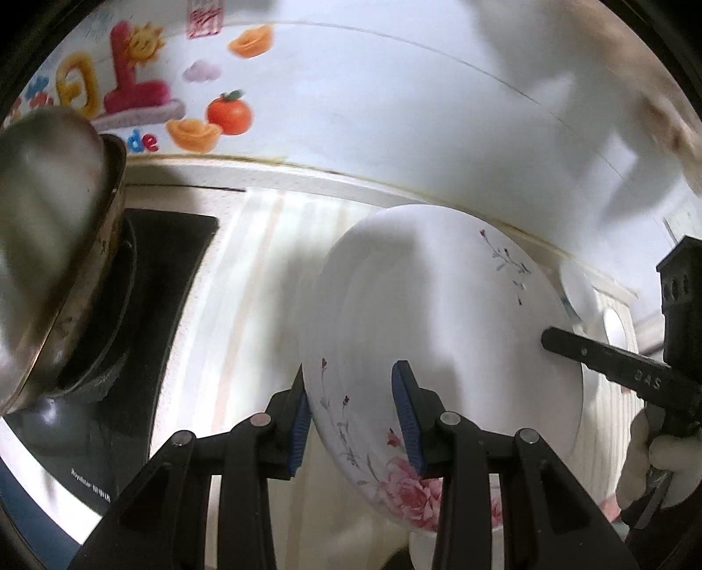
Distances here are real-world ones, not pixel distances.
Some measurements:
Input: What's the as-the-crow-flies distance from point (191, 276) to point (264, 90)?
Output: Approx. 23.5 centimetres.
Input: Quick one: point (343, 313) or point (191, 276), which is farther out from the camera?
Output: Point (191, 276).
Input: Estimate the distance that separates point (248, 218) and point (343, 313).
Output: Approx. 27.4 centimetres.
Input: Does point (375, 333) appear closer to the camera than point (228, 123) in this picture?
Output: Yes.
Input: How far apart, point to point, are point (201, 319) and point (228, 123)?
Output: Approx. 24.6 centimetres.
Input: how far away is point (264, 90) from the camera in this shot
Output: Approx. 22.4 centimetres.
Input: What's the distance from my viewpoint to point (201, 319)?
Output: Approx. 26.1 centimetres.
